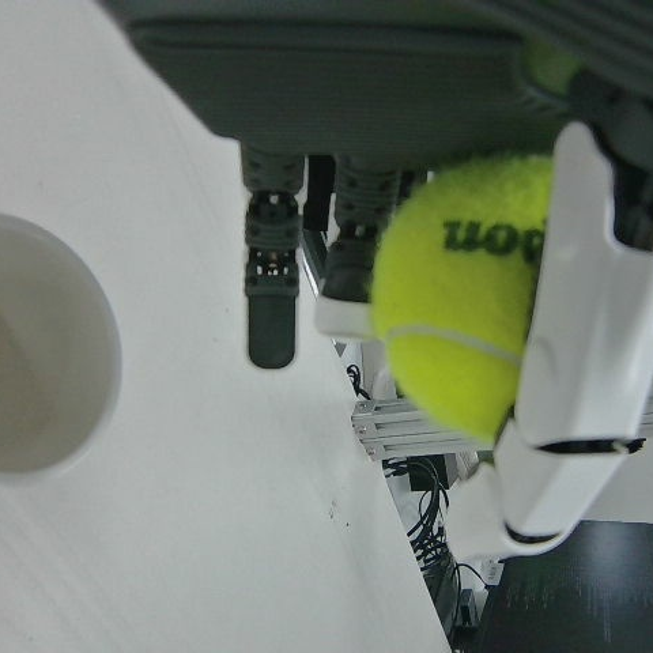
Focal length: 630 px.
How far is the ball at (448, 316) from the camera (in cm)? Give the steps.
Actual size ≈ 4.5 cm
Edge pixels: (432, 418), (473, 161)
Size in pixels = √((473 − 432)² + (418 − 161)²) = 260 px
Depth = focal length × actual size ÷ size in pixels = 630 × 4.5 ÷ 260 = 10.9 cm
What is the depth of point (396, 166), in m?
0.115
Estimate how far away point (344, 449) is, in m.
0.672
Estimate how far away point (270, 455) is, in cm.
51.9
